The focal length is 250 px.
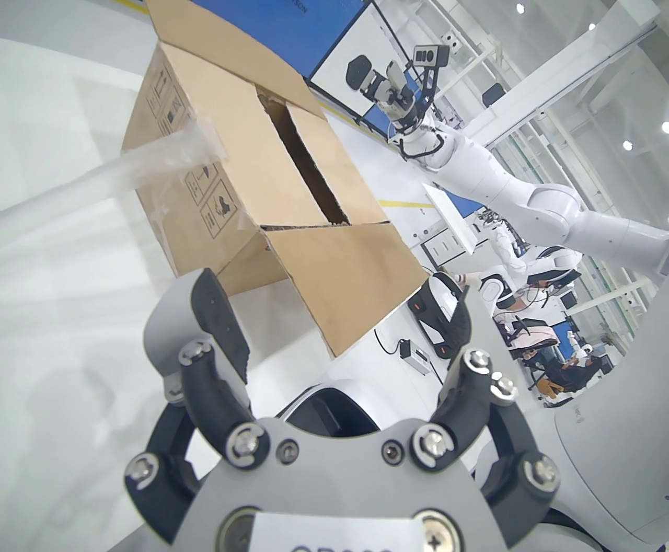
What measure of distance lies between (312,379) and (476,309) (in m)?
0.320

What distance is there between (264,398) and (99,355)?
0.578ft

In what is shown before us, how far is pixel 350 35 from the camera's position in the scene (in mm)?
2502

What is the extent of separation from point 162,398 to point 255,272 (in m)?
0.158

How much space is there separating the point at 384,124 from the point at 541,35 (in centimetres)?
371.5

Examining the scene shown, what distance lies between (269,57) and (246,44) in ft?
0.163

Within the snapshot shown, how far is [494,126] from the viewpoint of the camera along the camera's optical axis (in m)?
4.958

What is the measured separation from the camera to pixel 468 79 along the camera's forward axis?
4869 mm

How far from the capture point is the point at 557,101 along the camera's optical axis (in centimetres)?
458.3

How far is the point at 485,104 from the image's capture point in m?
4.870

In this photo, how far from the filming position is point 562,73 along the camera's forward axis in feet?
14.077

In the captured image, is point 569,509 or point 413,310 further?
point 413,310

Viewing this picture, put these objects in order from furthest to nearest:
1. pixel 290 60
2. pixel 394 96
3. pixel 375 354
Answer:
pixel 290 60, pixel 375 354, pixel 394 96

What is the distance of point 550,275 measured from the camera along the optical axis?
1.628m

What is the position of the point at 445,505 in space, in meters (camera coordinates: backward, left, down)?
(-0.048, -0.021, 0.047)

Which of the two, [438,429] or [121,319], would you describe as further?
[121,319]

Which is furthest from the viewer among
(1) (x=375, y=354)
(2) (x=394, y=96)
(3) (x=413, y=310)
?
(3) (x=413, y=310)

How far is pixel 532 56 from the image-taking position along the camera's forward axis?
4.455 m

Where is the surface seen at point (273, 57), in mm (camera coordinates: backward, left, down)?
(-414, 118, -379)

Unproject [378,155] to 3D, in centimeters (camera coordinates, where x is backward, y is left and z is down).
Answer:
(-403.4, -62.0, -196.9)

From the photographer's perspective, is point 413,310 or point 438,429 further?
point 413,310

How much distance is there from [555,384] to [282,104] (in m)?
5.082

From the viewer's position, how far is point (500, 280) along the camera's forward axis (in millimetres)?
1820
